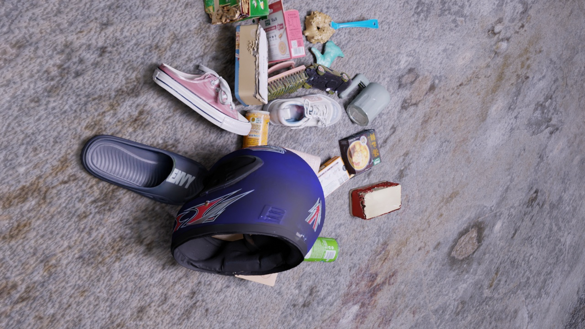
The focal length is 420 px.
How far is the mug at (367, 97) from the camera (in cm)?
119.1
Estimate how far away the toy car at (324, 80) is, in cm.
110.3
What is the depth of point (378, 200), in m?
1.220
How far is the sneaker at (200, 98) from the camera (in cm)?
89.5
